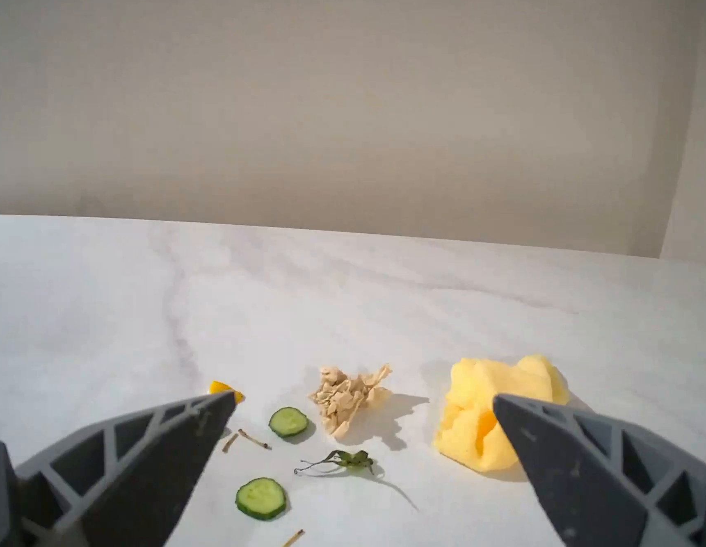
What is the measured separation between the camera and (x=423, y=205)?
103.7 cm

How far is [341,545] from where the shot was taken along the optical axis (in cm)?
20.0

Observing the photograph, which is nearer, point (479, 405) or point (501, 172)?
point (479, 405)

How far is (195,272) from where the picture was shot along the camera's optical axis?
606 mm

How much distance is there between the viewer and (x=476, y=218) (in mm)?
1041

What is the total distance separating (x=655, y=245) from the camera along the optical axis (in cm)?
104.4

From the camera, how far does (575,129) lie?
0.958 metres

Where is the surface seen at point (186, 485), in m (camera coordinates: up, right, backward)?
(-0.046, -0.036, -0.081)

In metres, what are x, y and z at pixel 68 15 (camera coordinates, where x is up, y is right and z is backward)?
(0.673, -0.741, -0.899)

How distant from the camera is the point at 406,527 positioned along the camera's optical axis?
8.38 inches

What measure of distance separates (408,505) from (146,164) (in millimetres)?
1075

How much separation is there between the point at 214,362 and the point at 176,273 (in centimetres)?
27.3

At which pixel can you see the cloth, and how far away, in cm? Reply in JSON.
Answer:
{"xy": [470, 396], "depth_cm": 29.5}

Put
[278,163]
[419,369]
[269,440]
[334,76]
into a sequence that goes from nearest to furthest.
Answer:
[269,440], [419,369], [334,76], [278,163]

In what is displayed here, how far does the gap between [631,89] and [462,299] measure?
0.841 metres

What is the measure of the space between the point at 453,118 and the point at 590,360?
2.422 feet

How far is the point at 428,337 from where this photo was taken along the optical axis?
17.35 inches

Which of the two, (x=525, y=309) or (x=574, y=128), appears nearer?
(x=525, y=309)
